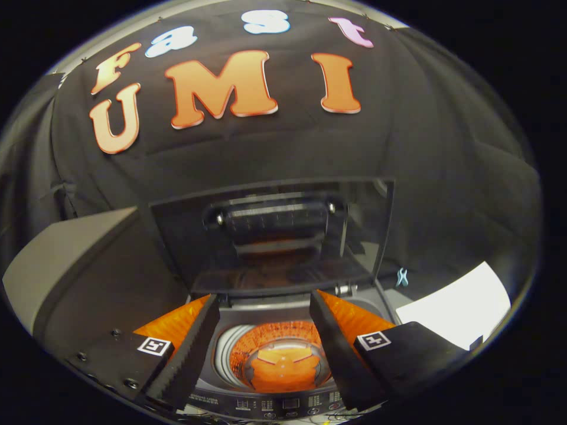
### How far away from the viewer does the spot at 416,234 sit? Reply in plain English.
That's 89.9 centimeters.

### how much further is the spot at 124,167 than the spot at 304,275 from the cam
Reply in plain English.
The spot at 124,167 sits 21.0 centimeters further back.

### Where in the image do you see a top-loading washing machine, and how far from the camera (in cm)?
257,307, 33.5 centimeters

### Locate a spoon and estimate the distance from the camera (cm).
I can't answer that: there isn't a spoon in the photo.

